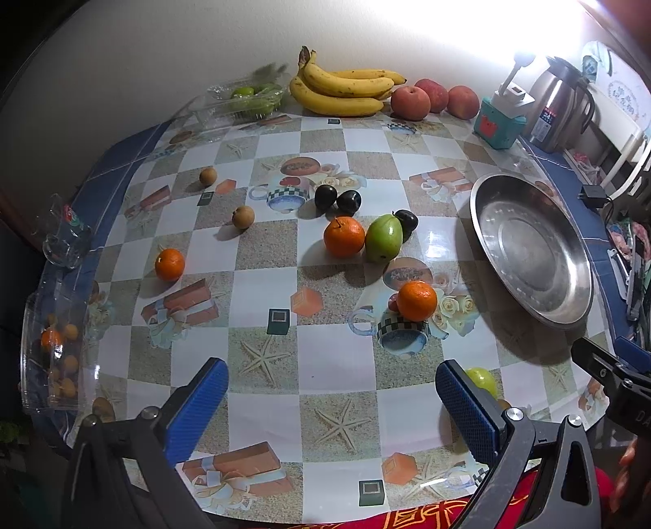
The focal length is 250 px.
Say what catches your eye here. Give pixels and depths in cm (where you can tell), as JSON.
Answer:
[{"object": "glass", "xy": [67, 240]}, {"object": "clear container", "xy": [56, 358]}, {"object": "empty steel dish", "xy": [529, 285], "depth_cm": 24.1}, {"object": "green fruit", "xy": [382, 238], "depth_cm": 22.6}]

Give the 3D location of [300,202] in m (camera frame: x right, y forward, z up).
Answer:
(-0.034, 0.285, 0.100)

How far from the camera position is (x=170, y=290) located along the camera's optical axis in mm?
241

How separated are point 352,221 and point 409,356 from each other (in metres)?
0.137

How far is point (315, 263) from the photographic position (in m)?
0.252

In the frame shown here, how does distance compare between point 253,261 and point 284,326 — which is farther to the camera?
point 253,261

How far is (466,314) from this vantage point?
0.228 meters

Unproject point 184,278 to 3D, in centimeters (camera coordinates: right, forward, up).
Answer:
(-16.4, 24.7, 0.9)

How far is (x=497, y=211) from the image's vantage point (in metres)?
0.285

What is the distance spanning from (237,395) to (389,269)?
19.1 centimetres

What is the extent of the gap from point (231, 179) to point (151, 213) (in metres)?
0.135

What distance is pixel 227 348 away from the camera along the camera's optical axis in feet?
0.711

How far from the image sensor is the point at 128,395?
191 millimetres

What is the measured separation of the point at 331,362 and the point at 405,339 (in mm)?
71

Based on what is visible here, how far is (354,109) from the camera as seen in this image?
351 mm

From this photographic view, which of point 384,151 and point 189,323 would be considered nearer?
point 189,323

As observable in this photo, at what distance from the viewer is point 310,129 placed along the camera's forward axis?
0.348m

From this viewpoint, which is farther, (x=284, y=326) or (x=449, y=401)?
(x=284, y=326)
